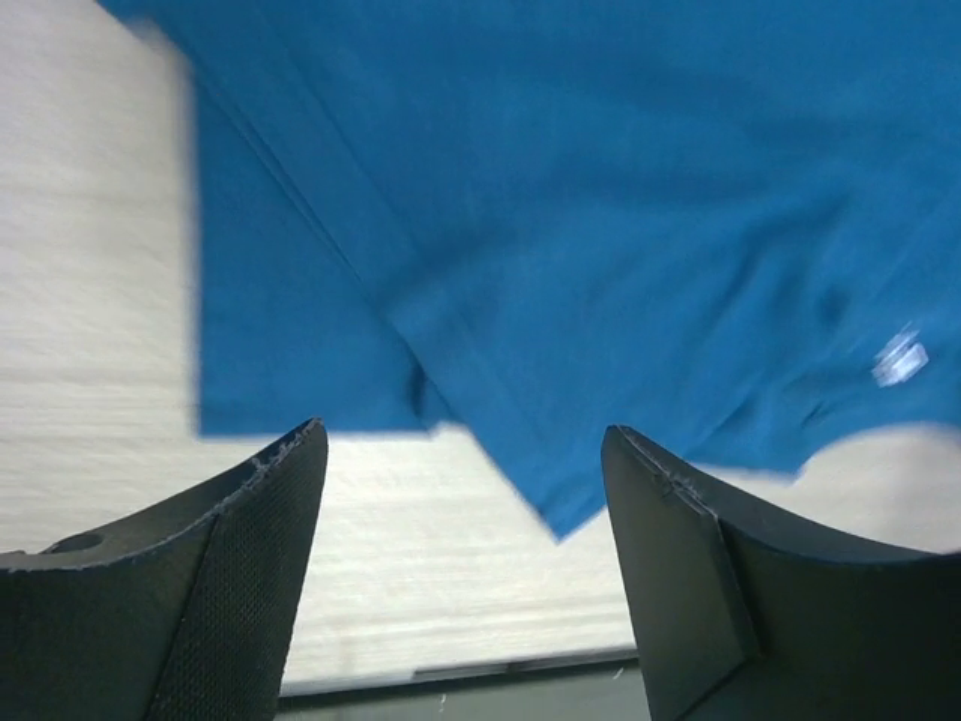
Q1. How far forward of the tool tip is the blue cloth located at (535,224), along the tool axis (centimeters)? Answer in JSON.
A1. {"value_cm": 11.6}

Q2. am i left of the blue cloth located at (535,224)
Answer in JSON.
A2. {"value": true}

